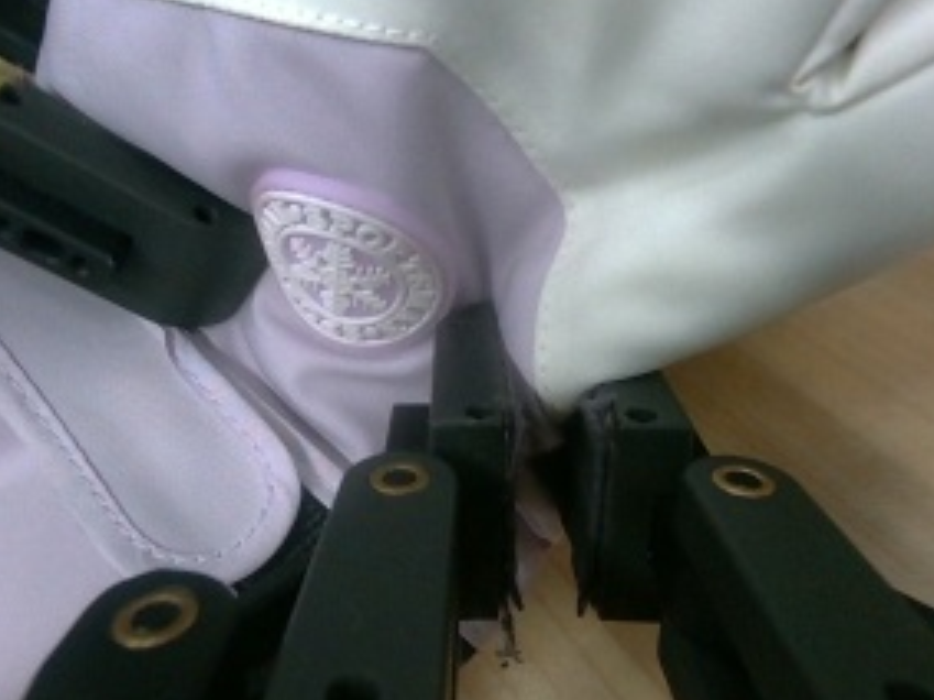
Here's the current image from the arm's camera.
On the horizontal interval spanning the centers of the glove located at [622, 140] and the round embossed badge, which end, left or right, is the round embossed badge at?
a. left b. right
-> a
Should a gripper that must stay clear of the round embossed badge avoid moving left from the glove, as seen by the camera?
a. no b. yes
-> b
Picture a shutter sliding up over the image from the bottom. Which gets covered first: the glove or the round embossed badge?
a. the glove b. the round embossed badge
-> b
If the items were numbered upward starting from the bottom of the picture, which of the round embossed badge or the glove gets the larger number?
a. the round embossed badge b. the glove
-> b
